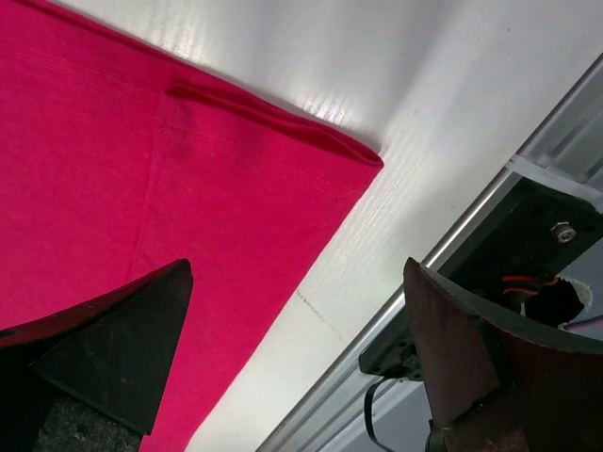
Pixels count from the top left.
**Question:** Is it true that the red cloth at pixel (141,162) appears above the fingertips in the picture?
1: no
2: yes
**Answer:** 2

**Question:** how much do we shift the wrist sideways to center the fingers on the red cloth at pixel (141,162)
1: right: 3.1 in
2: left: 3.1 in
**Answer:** 2

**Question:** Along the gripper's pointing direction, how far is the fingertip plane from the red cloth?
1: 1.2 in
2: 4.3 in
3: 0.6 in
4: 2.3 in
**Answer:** 4

